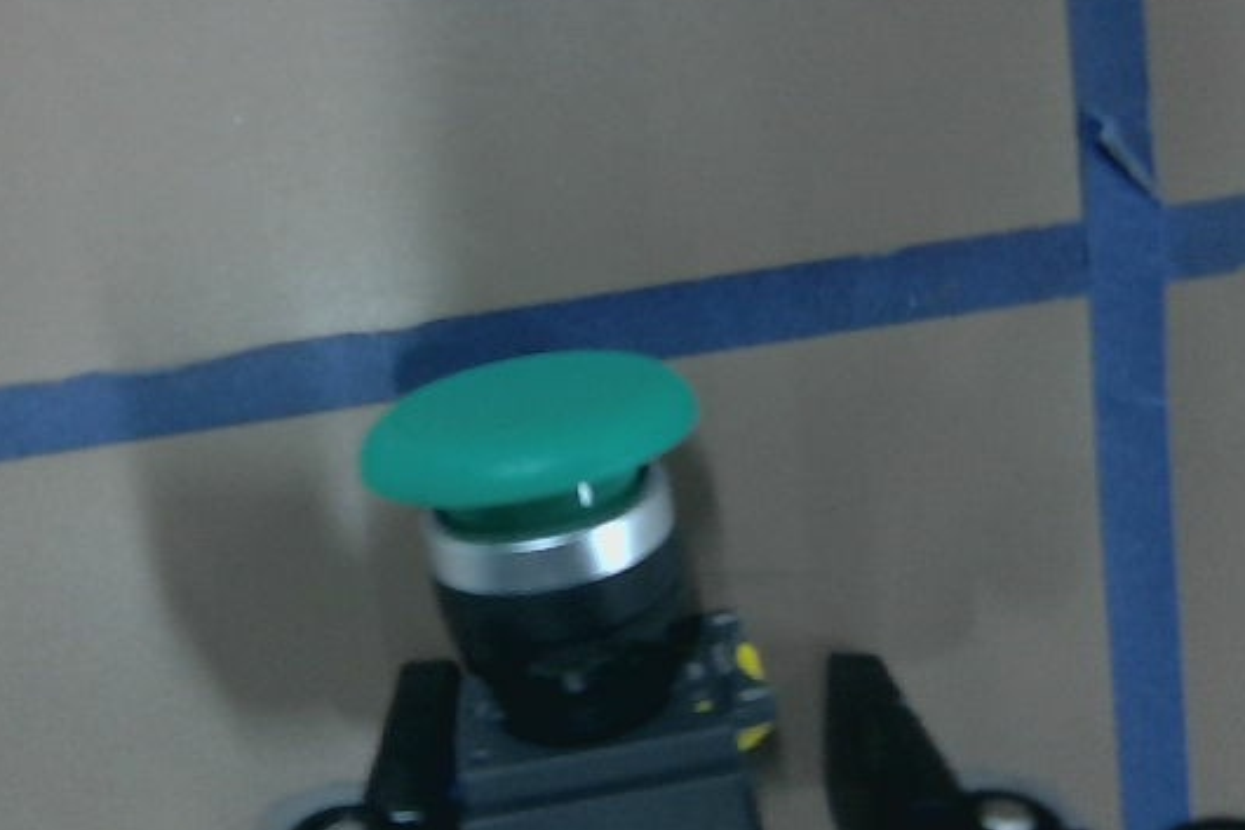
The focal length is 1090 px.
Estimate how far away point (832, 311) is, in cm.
14.3
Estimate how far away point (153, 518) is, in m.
0.146
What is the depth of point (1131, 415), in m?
0.146
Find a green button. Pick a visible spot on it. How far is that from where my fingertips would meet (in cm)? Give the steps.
Where the fingertips would meet: at (640, 717), depth ~ 16.0 cm
Green button: at (546, 429), depth ~ 11.2 cm
Ahead = object depth - fingertip depth = 11.2 - 16.0 = -4.8 cm
Right of the fingertips ~ -1.3 cm
Down from the fingertips ~ -4.7 cm
Total distance = sqrt(ahead**2 + right**2 + down**2) = sqrt((-4.8)**2 + (-1.3)**2 + (-4.7)**2) = 6.8 cm
